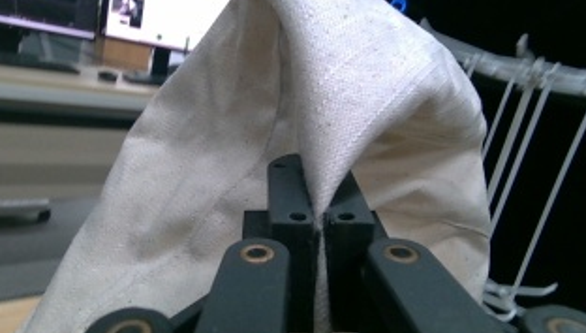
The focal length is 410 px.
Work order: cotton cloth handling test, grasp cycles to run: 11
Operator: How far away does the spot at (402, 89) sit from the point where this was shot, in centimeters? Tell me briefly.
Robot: Close to 10.7 centimeters.
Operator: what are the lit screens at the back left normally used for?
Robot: Displaying a computer's output
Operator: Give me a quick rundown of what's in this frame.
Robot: A black two-finger gripper is pinching a piece of off-white woven cloth, which drapes up and around the jaws. Behind it on the left is a desk with lit screens, and on the right there are white strands or bars against a dark background.
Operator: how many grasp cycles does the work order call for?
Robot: 11 cycles
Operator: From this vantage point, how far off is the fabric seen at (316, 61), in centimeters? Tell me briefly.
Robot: Maybe 10.1 centimeters.
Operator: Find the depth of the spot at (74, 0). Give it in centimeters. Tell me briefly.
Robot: Close to 155.7 centimeters.
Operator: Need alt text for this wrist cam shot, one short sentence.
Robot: A black robot gripper holds a fold of cream-colored cloth near a desk.
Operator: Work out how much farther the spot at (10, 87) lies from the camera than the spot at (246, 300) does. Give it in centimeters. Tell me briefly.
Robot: About 108.0 centimeters further away.
